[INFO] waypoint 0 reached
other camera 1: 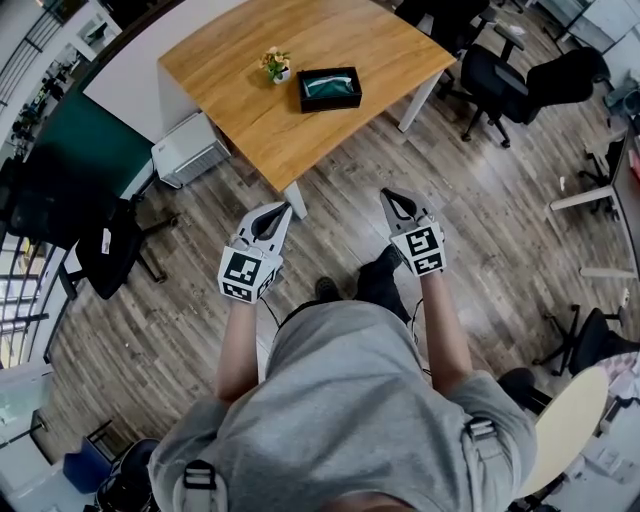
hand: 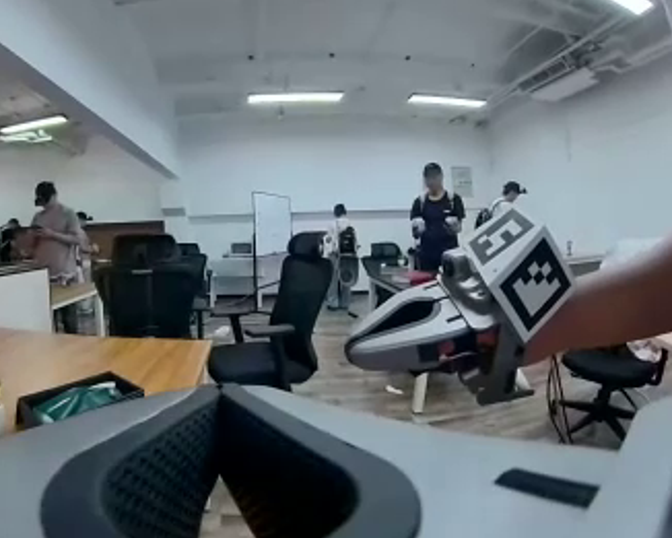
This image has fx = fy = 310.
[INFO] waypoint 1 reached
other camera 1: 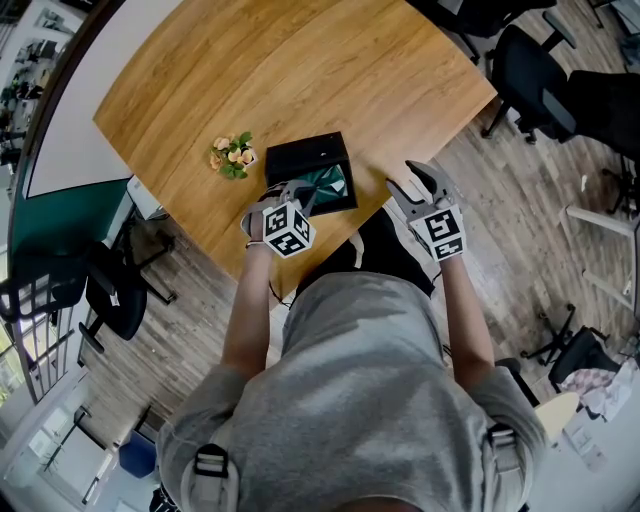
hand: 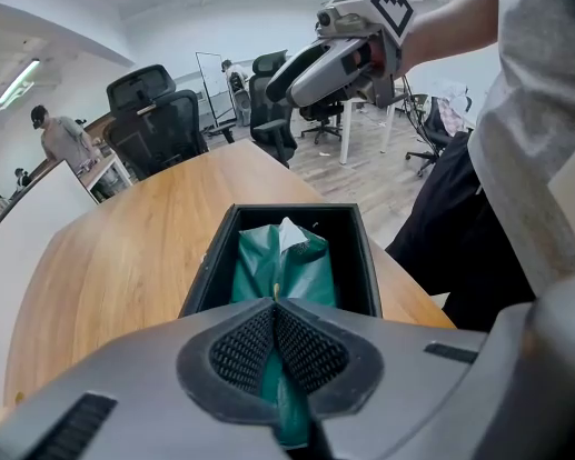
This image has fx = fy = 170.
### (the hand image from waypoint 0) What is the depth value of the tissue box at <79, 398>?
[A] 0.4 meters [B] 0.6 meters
[A] 0.4 meters

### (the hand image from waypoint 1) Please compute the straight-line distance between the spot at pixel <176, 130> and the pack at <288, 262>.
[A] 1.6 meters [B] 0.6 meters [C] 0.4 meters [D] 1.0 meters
[D] 1.0 meters

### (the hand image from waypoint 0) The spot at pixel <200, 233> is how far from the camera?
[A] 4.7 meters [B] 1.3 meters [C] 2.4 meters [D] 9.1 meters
[A] 4.7 meters

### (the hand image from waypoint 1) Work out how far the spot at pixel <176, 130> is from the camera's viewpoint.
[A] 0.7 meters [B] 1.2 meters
[A] 0.7 meters

